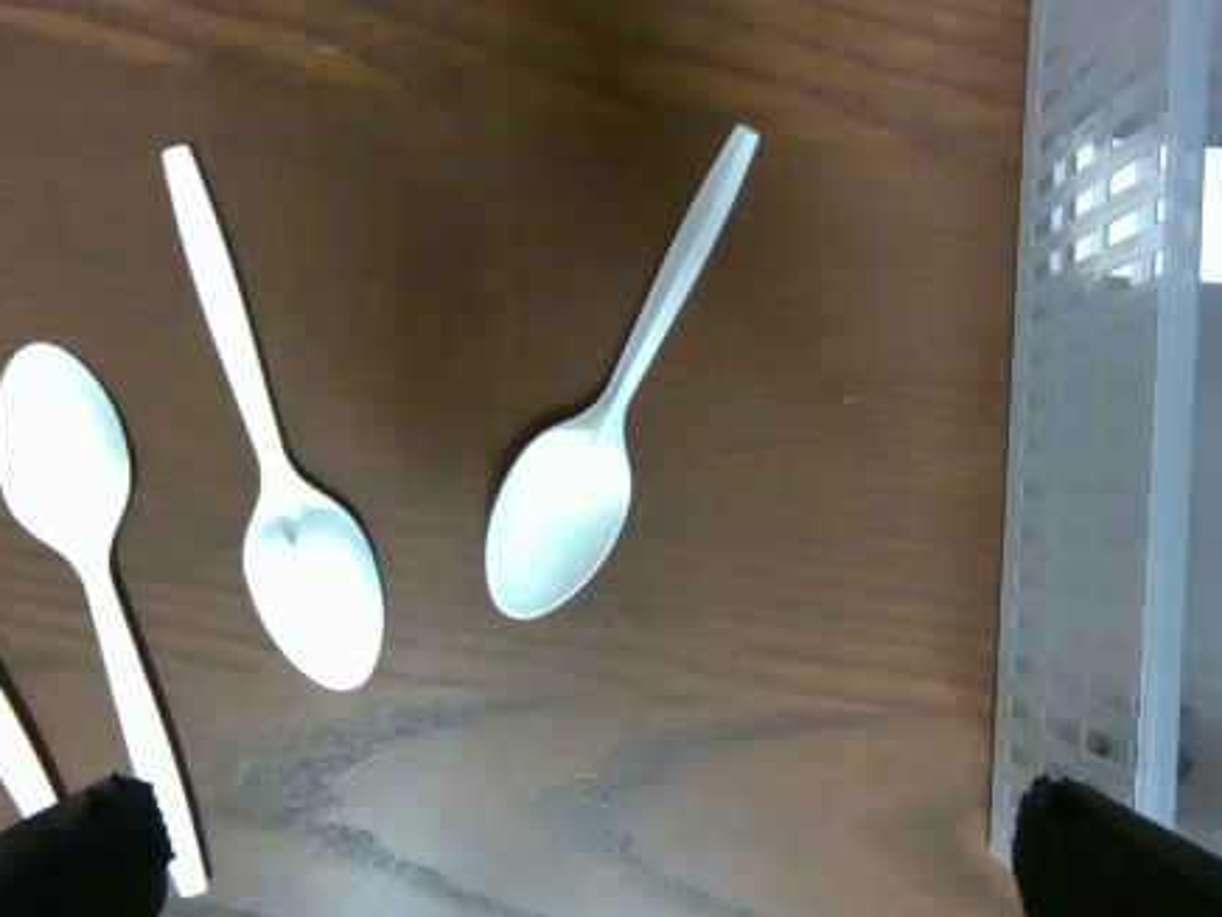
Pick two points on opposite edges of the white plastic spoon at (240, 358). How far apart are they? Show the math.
Actual size ≈ 17.2 cm
Edge pixels: (170, 148), (350, 688)
Apparent size = √((350 - 170)² + (688 - 148)²) = 569 px
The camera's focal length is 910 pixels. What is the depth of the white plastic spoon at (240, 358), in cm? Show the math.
Distance = focal length · actual size / apparent size = 910 · 17.2 / 569 = 27.5 cm
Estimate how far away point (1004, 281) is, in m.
0.296
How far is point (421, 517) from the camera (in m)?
0.278
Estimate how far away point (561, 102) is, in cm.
28.4
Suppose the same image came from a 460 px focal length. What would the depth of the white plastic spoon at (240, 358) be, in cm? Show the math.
Distance = focal length · actual size / apparent size = 460 · 17.2 / 569 = 13.9 cm
